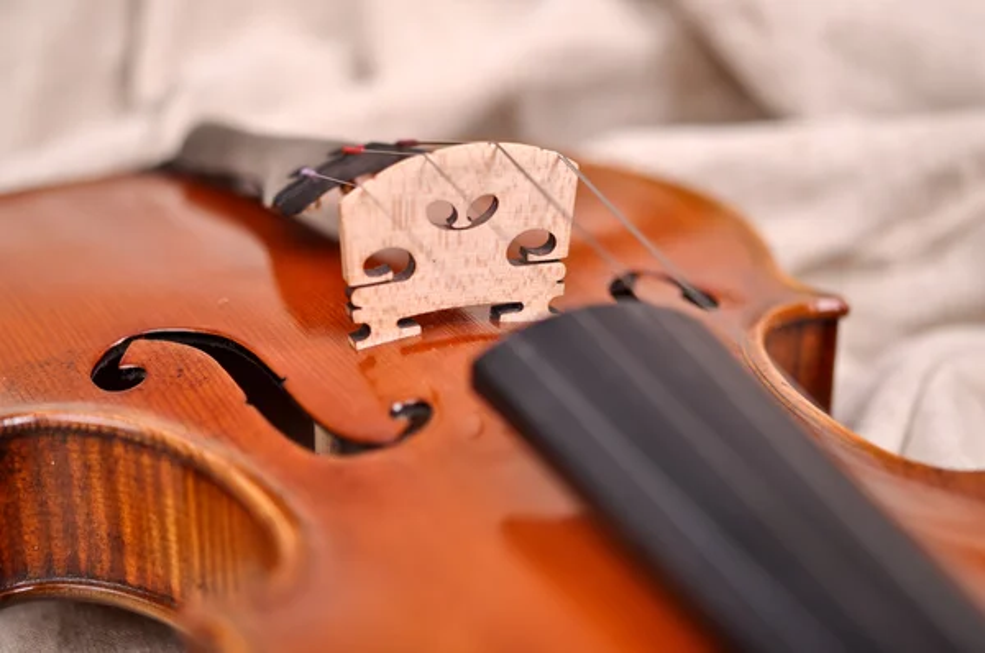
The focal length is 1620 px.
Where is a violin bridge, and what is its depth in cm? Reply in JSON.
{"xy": [457, 237], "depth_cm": 29.1}
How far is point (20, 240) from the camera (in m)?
0.349
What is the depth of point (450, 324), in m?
0.296
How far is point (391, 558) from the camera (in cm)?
24.0
